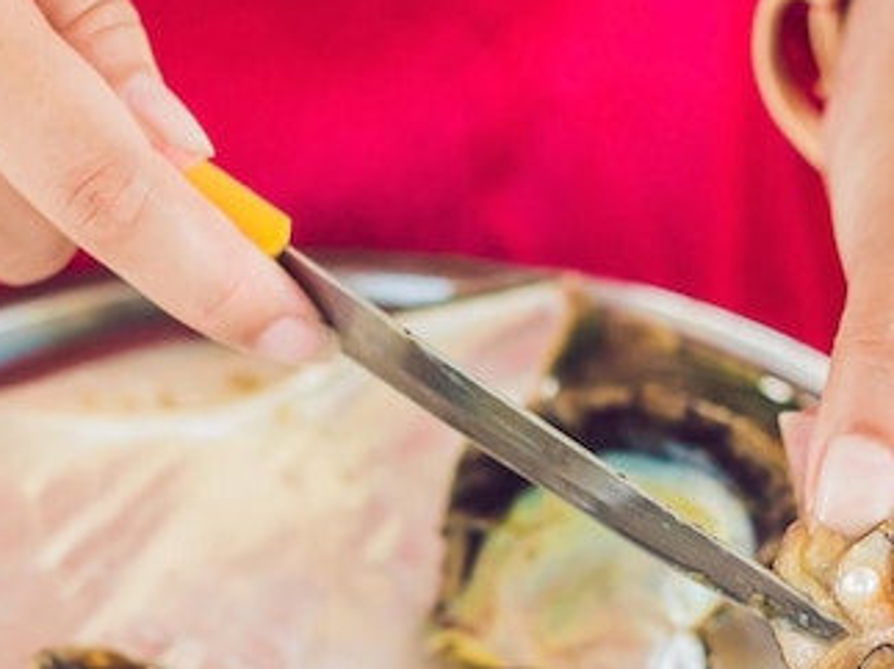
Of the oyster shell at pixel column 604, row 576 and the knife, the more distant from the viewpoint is the oyster shell.
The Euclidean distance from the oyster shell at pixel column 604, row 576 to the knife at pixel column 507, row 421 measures nine centimetres.
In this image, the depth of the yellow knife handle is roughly fifty-two centimetres.
